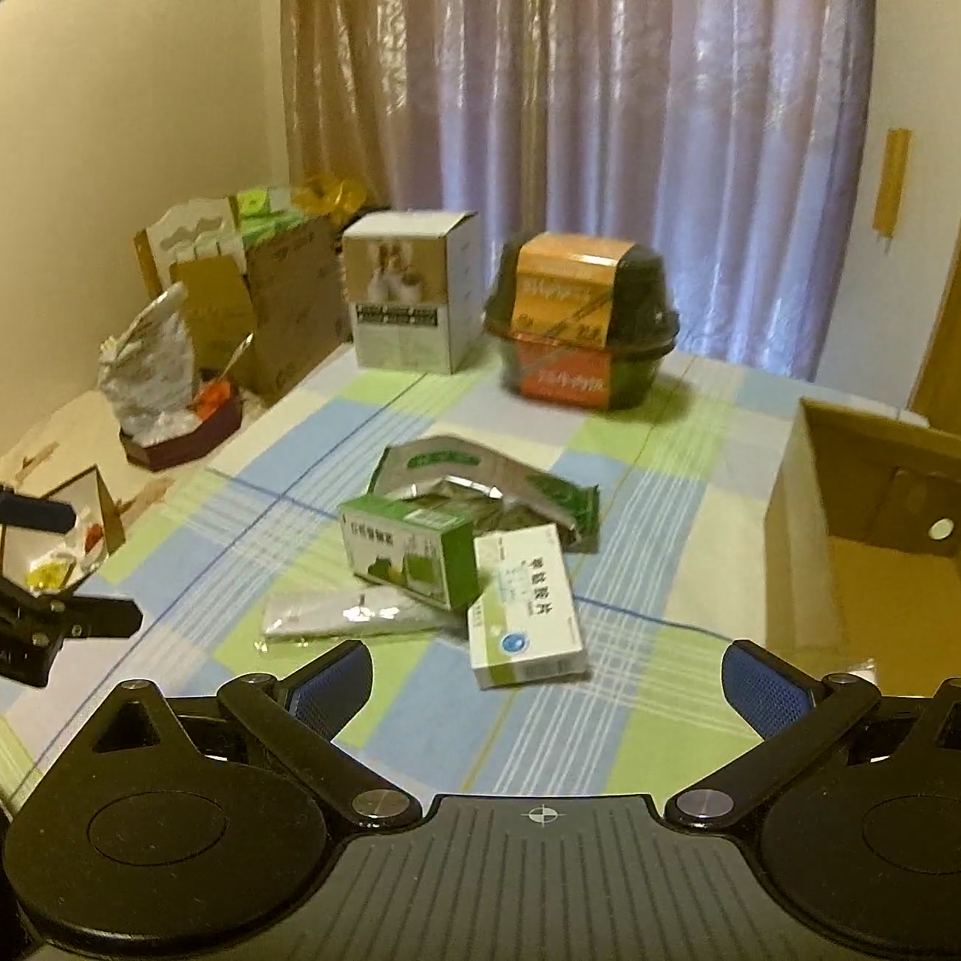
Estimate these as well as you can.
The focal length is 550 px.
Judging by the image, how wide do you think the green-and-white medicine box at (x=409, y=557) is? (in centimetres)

5.9 centimetres.

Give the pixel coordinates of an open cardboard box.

(x=913, y=591)

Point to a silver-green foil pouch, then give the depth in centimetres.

(x=469, y=481), 41.4 centimetres

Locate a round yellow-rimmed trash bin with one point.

Round yellow-rimmed trash bin not found.

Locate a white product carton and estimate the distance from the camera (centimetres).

(x=411, y=295), 58.2 centimetres

